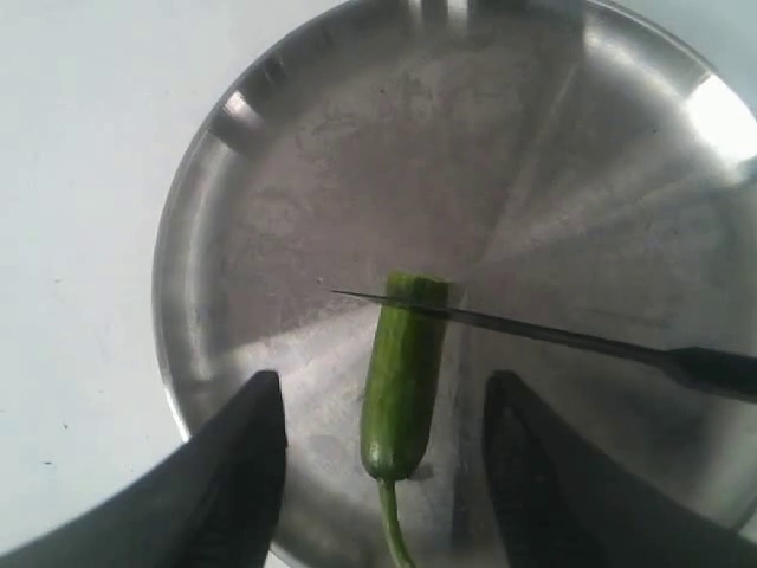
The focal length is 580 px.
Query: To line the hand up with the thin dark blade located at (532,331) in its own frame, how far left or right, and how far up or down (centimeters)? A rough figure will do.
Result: right: 6 cm, down: 4 cm
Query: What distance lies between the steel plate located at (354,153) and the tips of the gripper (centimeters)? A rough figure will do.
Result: 16 cm
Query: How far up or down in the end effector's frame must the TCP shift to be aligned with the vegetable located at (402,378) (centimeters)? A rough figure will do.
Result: down: 4 cm
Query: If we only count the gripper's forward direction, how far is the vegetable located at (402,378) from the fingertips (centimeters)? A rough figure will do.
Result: 7 cm
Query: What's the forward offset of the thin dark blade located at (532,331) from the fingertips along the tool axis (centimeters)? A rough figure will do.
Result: 11 cm
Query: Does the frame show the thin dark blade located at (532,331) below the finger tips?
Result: no
